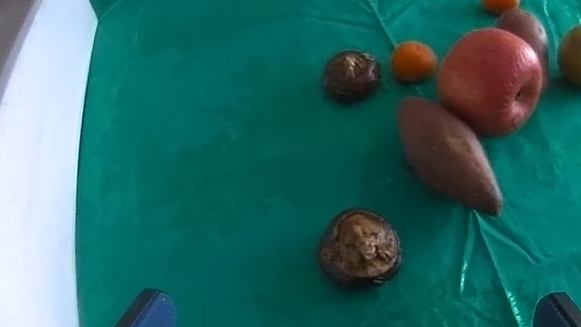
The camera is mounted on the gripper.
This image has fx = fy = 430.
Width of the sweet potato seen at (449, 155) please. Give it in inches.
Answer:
I'd estimate 1.6 in.
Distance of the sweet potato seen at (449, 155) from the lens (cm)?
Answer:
The camera is 22.8 cm from the sweet potato seen at (449, 155).
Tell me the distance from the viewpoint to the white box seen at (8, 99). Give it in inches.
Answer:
Approximately 8.0 in.
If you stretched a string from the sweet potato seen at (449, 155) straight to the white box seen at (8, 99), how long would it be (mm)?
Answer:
I get 268 mm.
